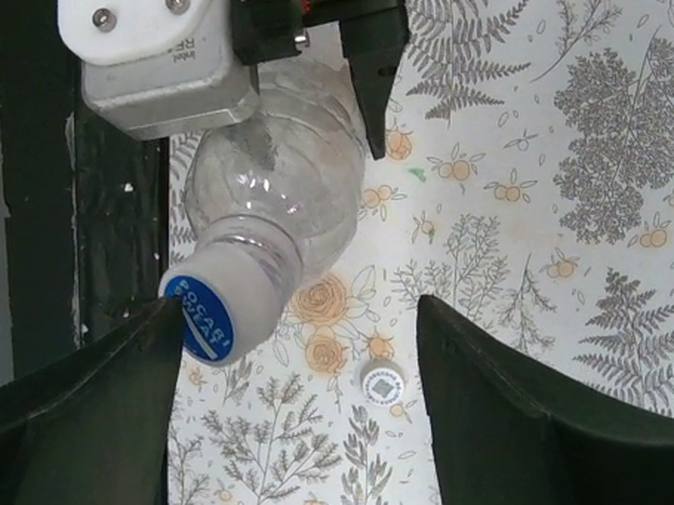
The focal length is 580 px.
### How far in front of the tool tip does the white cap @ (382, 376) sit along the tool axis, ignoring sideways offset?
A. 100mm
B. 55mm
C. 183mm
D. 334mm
A. 100mm

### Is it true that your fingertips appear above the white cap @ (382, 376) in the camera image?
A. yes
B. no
A. yes

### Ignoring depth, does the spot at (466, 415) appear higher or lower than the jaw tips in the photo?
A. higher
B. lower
B. lower

